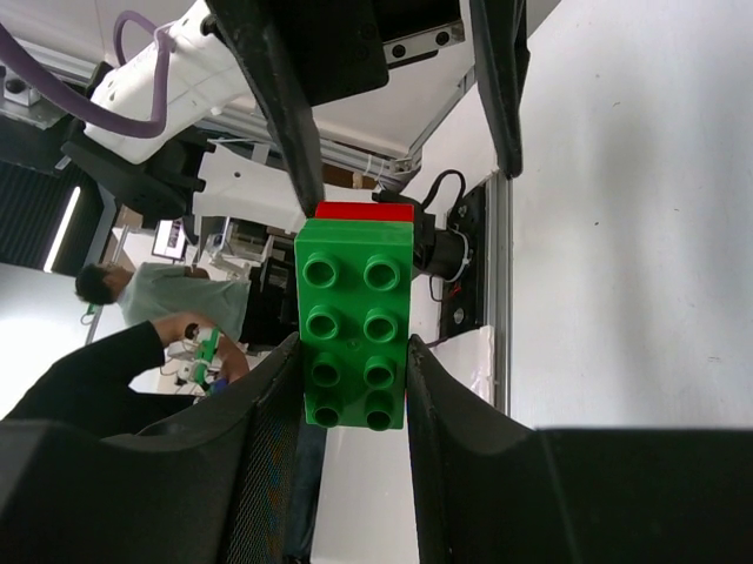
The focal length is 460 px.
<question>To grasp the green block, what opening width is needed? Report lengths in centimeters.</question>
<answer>3.0 cm.</answer>
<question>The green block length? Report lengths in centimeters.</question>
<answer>6.3 cm.</answer>
